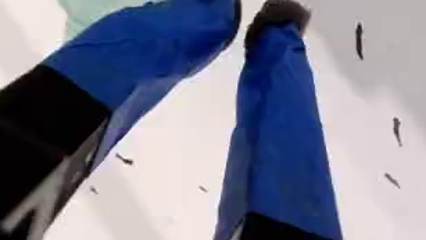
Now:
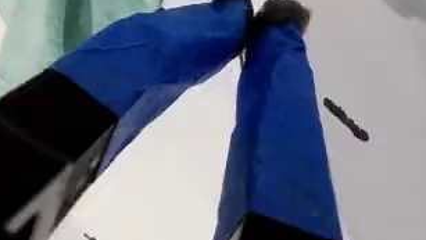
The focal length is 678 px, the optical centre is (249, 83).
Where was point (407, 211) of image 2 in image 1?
out of view
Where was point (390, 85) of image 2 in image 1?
out of view
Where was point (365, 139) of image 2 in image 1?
out of view
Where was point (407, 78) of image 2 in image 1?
out of view
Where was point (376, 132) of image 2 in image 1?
out of view
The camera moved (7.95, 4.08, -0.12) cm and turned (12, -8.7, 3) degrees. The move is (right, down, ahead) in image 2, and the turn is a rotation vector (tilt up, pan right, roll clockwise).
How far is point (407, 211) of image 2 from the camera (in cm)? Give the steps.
Same point in image 1: out of view, so can't triangulate
Depth ≈ 20.2 cm
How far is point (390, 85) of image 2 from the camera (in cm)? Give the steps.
Same point in image 1: out of view, so can't triangulate
Depth ≈ 19.6 cm
